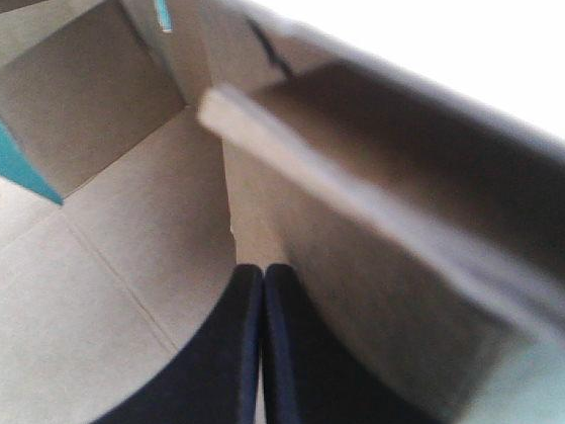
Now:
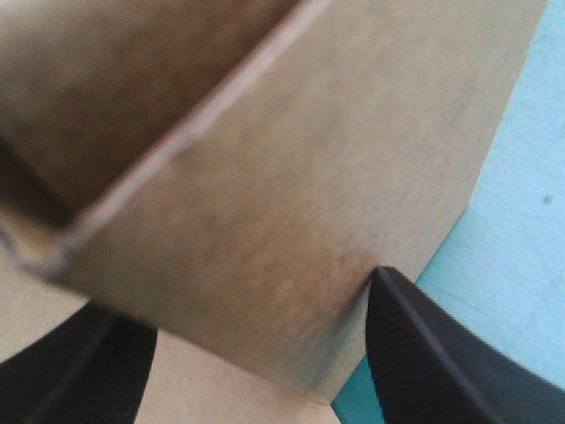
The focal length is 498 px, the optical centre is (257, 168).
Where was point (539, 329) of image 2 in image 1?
out of view
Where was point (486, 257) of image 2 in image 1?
out of view
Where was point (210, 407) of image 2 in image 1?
out of view
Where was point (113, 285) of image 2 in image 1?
on the gripper
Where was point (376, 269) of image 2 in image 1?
on the gripper
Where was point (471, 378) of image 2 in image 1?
on the gripper
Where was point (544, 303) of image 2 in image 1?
out of view
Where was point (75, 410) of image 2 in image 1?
on the gripper
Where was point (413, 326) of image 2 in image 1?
on the gripper
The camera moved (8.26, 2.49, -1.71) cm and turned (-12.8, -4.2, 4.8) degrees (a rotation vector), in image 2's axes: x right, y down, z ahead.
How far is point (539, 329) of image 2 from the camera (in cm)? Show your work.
Match in image 1: out of view, so can't triangulate
Depth: about 19.2 cm
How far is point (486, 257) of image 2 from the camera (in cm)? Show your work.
Match in image 1: out of view, so can't triangulate
Depth: about 20.6 cm
